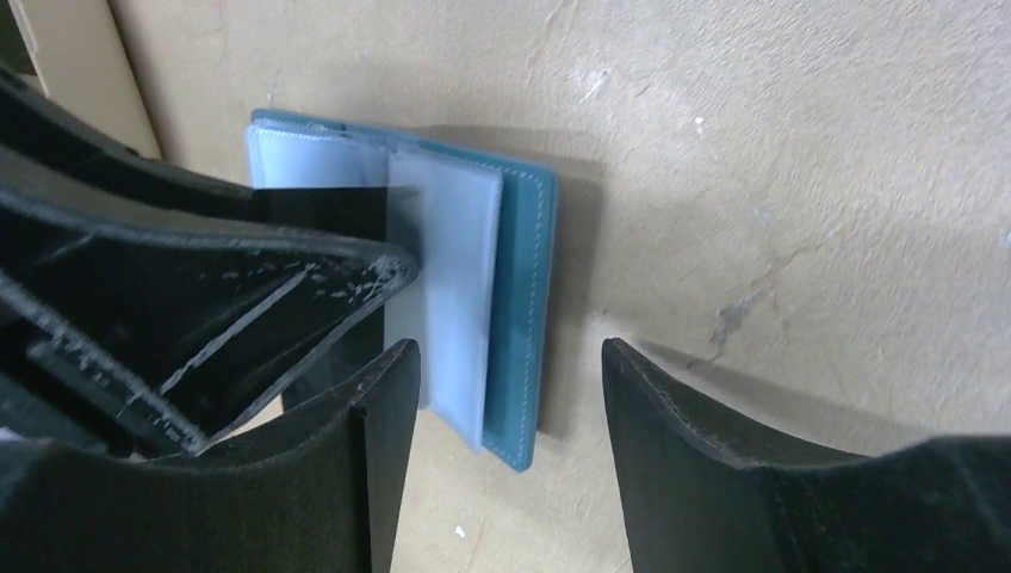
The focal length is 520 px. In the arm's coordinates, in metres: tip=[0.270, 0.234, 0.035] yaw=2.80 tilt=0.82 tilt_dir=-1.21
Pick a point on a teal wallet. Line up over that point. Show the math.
Teal wallet: pixel (469, 193)
Spot straight below the gripper: (528, 337)
Gap right in the image ≈ -0.020 m
Gap up in the image ≈ 0.042 m
Image right, in the arm's axes = (cos(yaw), sin(yaw)) = (cos(2.80), sin(2.80)) = (-0.942, 0.335)
Image up, in the arm's axes = (-sin(yaw), cos(yaw)) = (-0.335, -0.942)
Move = gap right × image right + gap up × image up = -0.020 × (-0.942, 0.335) + 0.042 × (-0.335, -0.942) = (0.005, -0.046) m
New position = tip + move = (0.270, 0.234) + (0.005, -0.046) = (0.275, 0.188) m
Distance to move = √(0.005² + (-0.046)²) = 0.046 m
Lined up to begin with (within 0.02 m)? 0.046 ≥ 0.02, so no
